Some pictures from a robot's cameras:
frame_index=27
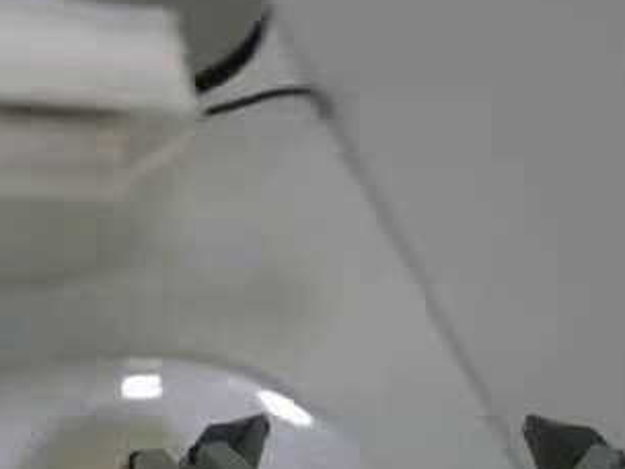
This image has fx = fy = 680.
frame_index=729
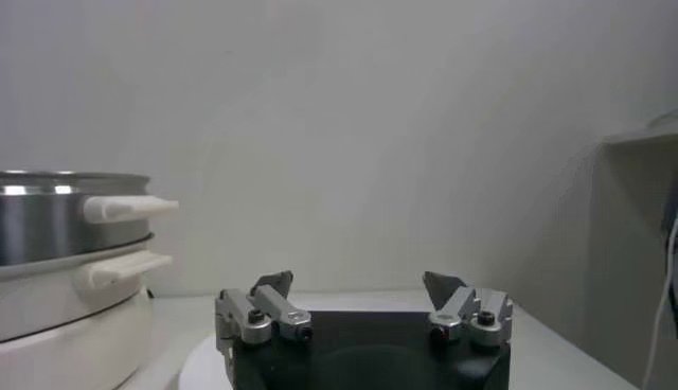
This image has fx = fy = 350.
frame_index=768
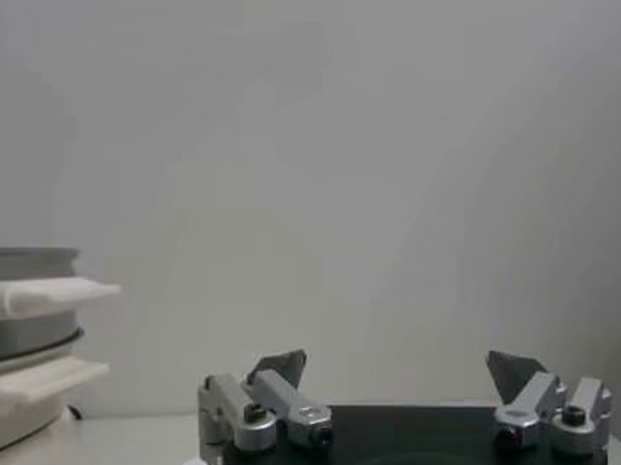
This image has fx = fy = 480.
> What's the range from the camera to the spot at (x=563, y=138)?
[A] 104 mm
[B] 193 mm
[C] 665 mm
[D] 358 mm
C
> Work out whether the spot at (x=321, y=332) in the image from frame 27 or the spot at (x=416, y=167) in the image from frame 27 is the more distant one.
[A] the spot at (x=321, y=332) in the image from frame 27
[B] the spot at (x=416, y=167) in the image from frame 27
B
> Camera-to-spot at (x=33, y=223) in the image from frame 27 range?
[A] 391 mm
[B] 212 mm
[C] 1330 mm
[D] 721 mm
A
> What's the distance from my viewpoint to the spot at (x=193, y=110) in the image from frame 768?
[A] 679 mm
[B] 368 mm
A
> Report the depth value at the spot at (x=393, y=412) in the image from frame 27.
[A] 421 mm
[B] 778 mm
A
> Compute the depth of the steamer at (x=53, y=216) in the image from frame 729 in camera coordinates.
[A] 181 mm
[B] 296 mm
B
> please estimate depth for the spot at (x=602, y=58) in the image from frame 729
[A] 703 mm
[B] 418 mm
A
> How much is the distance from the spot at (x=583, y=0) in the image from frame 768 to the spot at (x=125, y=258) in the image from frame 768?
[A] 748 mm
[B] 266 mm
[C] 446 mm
A
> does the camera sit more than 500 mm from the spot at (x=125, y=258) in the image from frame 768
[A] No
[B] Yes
B
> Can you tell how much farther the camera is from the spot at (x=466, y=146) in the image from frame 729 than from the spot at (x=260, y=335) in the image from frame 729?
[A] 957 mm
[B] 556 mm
B
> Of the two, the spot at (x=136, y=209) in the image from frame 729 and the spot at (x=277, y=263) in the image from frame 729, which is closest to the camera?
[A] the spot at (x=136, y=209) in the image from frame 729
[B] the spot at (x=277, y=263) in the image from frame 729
A
